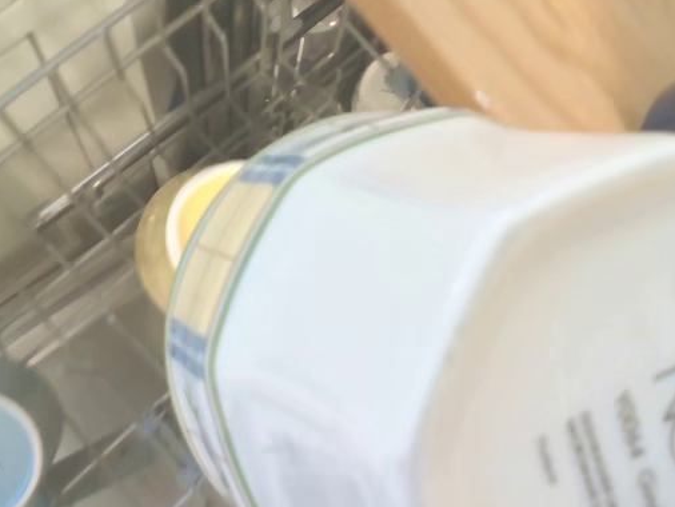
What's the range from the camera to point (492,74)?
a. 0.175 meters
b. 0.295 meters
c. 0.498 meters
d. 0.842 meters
b.
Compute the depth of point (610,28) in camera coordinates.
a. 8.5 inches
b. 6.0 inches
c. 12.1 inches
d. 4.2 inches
c.
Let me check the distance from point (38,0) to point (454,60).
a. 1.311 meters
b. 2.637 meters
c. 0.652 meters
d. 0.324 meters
d.
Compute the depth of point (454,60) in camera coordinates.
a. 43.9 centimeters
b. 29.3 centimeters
b.
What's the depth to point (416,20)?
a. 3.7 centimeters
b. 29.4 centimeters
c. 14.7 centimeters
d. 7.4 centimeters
b.
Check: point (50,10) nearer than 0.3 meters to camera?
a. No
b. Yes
a.
